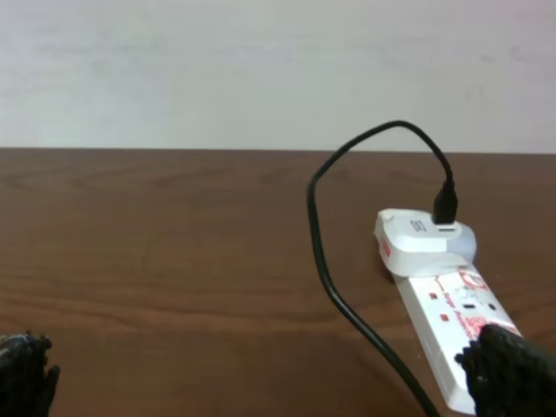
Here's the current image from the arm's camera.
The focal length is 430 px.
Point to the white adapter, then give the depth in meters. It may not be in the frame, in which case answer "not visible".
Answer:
(423, 238), 0.340 metres
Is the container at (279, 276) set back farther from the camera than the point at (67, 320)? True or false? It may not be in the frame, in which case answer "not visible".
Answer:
not visible
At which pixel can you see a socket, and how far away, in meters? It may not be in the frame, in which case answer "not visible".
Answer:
(459, 316), 0.313 metres
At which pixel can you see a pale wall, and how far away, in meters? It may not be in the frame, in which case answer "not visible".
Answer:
(224, 61), 0.560 metres
